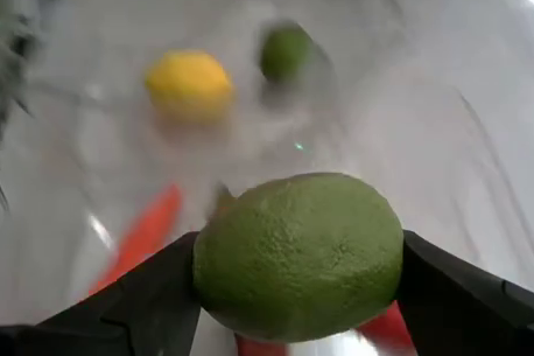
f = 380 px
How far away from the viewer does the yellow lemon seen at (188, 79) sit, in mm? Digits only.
311
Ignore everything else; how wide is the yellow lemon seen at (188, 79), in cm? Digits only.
7.2
